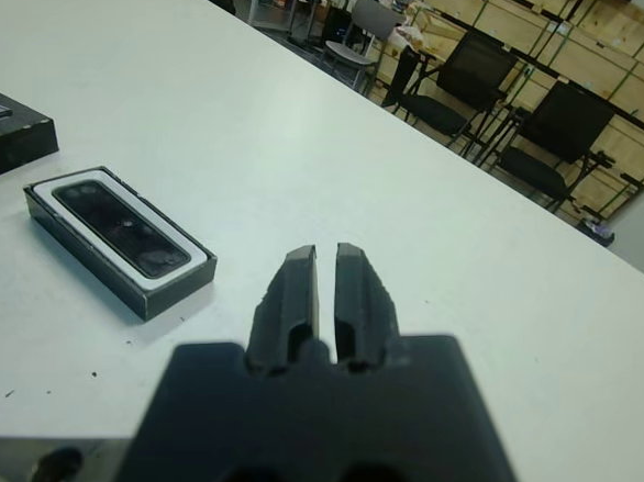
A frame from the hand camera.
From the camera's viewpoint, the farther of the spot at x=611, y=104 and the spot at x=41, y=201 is the spot at x=611, y=104.
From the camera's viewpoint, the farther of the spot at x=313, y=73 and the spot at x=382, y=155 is the spot at x=313, y=73.
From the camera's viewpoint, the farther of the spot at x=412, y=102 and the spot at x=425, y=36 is the spot at x=425, y=36.
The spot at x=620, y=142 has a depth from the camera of 196cm.
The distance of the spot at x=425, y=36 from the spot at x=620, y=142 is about 152cm.
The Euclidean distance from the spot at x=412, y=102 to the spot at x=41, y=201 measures 218cm.
